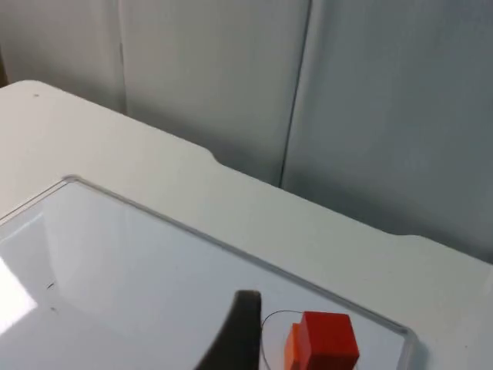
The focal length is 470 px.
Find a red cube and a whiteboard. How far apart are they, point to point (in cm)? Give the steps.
Red cube: at (327, 346), depth: about 46.1 cm
Whiteboard: at (117, 288), depth: about 61.5 cm
Offset across the image: about 24.9 cm
Depth offset = 61.5 - 46.1 = 15.4 cm
Straight-line distance = sqrt(offset across the image^2 + depth offset^2) = sqrt(24.9^2 + 15.4^2) = 29.3 cm
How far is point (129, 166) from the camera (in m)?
0.843
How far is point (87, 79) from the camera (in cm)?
106.7
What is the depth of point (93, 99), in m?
1.096
